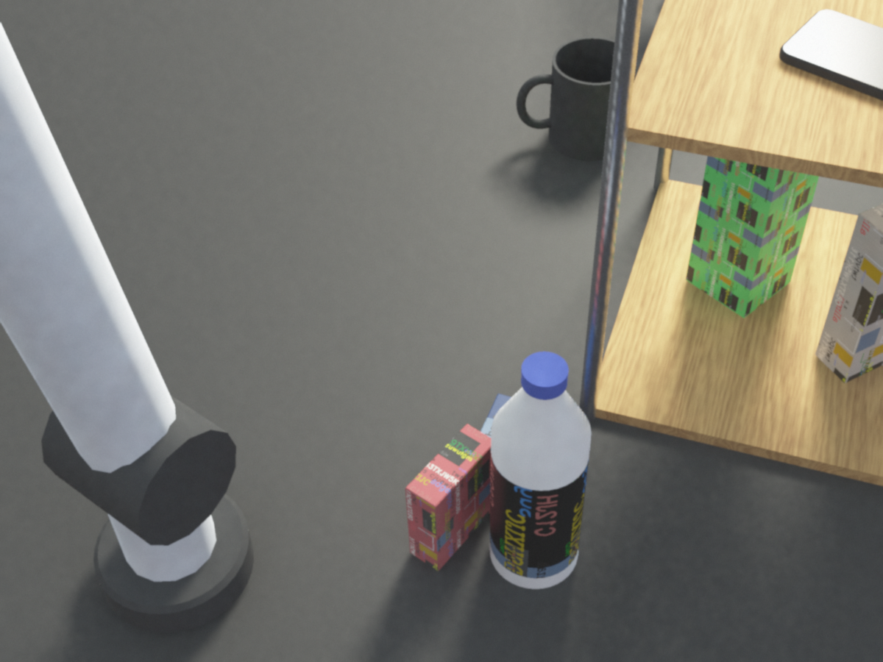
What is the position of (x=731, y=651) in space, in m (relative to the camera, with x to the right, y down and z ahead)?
(0.209, 0.231, 0.855)

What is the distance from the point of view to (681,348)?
1.040m

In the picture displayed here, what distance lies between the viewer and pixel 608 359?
1.034 m

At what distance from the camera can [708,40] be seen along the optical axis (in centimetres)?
85.0

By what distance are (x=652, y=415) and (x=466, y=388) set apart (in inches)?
6.32

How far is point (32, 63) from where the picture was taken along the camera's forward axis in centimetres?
138.2

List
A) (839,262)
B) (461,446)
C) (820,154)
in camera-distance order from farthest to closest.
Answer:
(839,262)
(461,446)
(820,154)

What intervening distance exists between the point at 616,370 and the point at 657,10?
0.592 metres

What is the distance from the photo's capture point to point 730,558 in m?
0.908

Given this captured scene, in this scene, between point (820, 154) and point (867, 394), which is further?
point (867, 394)

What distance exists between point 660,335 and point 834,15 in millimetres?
317

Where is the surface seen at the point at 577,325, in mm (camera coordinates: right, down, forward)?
(123, -5, 1078)

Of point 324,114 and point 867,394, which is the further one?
point 324,114

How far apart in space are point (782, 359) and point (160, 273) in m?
0.581

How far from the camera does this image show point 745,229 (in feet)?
3.287

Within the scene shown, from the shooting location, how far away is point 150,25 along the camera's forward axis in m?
1.432

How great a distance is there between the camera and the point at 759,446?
965mm
